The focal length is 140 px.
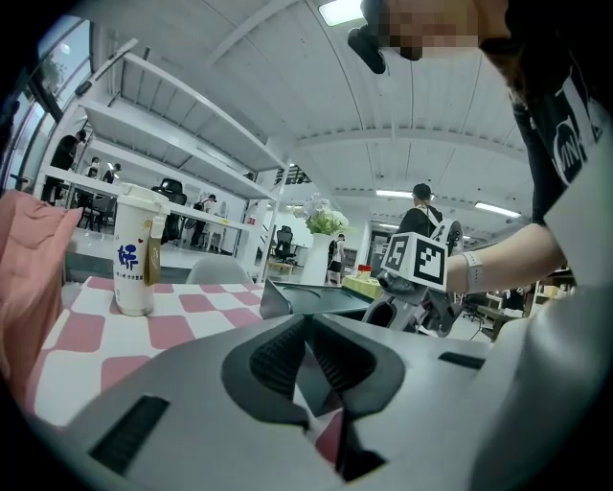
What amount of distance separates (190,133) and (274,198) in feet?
3.96

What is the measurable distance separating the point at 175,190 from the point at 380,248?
5.76 meters

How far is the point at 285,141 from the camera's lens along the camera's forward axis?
7.240ft

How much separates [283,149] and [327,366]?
2.83 m

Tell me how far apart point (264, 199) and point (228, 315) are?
73.41 inches

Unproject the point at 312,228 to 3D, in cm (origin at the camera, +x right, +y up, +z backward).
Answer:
(2.5, 6.2, -56.3)

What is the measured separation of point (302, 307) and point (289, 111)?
2.62 meters

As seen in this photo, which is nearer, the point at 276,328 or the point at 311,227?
the point at 276,328

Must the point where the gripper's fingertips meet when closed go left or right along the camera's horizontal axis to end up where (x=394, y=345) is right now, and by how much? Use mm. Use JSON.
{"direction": "right", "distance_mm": 31}

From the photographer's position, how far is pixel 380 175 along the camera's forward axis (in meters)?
2.80

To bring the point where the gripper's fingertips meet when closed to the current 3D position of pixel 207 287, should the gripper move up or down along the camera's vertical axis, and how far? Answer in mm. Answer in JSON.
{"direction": "down", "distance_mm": 66}

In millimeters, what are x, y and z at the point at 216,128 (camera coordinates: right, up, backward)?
(-839, 1097, -1014)

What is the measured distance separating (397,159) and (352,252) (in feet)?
9.99

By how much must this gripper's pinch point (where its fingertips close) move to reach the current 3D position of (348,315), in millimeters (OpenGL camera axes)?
(73, -83, -149)

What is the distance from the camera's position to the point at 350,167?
288.6cm

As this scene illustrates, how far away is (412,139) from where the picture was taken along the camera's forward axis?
1450mm

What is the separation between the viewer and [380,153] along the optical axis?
218.4cm

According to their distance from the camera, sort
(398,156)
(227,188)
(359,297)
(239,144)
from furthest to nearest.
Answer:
1. (398,156)
2. (227,188)
3. (239,144)
4. (359,297)

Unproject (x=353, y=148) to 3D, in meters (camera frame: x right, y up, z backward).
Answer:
(0.857, 1.736, -2.258)

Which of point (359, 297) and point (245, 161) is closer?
point (359, 297)

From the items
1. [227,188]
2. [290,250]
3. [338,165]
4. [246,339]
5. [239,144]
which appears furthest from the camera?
[290,250]

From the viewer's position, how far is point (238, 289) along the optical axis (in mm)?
407

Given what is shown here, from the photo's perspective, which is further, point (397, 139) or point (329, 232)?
point (397, 139)

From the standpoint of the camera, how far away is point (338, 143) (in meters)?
2.01

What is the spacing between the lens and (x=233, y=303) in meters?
0.31

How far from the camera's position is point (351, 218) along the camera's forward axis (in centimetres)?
476.3

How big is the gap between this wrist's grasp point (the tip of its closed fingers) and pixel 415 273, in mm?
131
